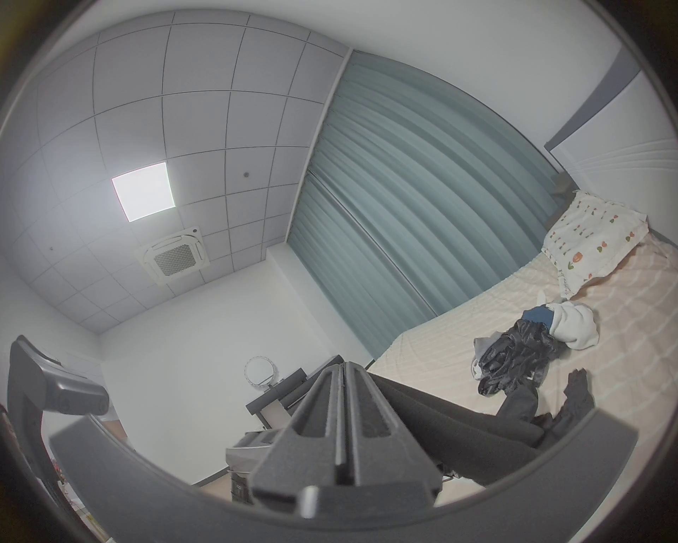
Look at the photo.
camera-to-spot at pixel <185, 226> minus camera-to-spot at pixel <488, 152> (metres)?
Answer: 0.89 m
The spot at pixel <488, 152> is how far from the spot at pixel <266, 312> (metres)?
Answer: 3.72 m
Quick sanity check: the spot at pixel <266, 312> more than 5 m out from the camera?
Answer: no
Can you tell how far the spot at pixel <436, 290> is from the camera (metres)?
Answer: 1.79 m
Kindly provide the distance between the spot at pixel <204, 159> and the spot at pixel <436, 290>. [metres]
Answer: 2.80 m
